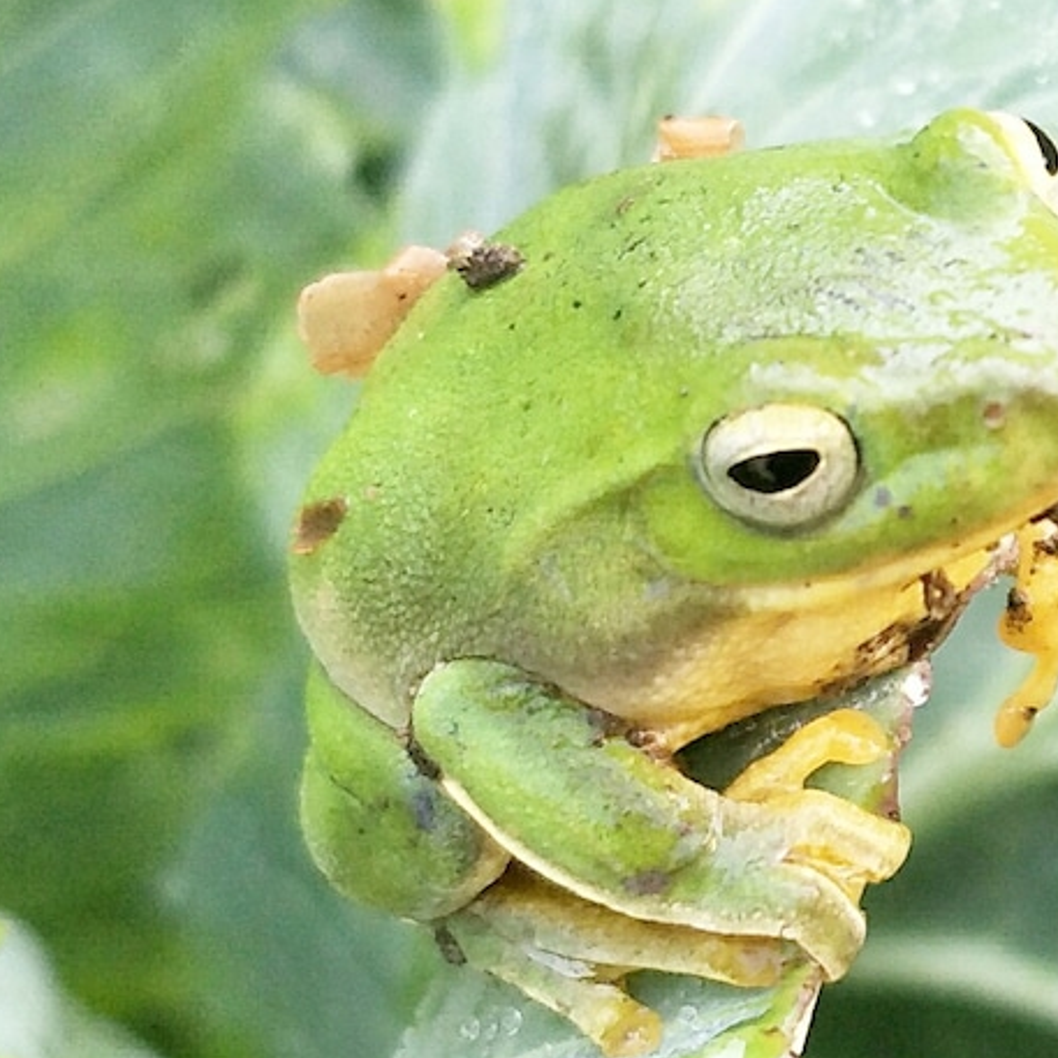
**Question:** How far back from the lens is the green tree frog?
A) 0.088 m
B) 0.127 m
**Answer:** B

